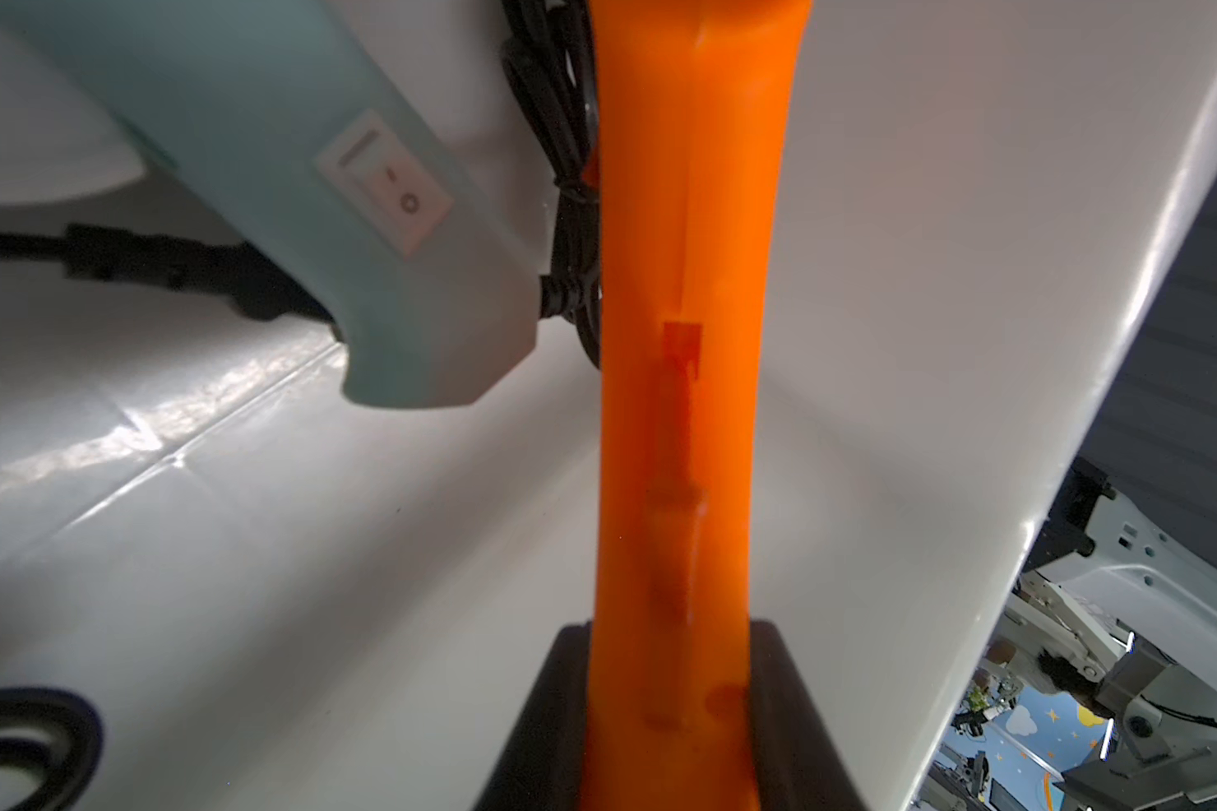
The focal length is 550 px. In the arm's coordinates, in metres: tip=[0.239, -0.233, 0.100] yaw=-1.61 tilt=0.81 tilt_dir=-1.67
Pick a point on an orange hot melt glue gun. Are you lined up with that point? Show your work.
Orange hot melt glue gun: pixel (668, 730)
Where the gripper would land if it went straight down: (431, 432)
Offset right in the picture ≈ -0.016 m, after correcting for the viewing angle (in raw pixels, the point is right of the landing spot)
Offset up in the picture ≈ 0.021 m, after correcting for the viewing angle (in raw pixels, the point is below the landing spot)
Picture right, in the arm's axes = (cos(yaw), sin(yaw)) = (cos(-1.61), sin(-1.61)) = (-0.039, -0.999)
Picture up, in the arm's axes = (-sin(yaw), cos(yaw)) = (0.999, -0.039)
Move = offset right · picture right + offset up · picture up = -0.016 · (-0.039, -0.999) + 0.021 · (0.999, -0.039) = (0.022, 0.015) m
Target = tip + move = (0.239, -0.233) + (0.022, 0.015) = (0.261, -0.218) m
Length of the move = √(0.022² + 0.015²) = 0.027 m
Lined up (within 0.02 m)? 0.027 ≥ 0.02, so no
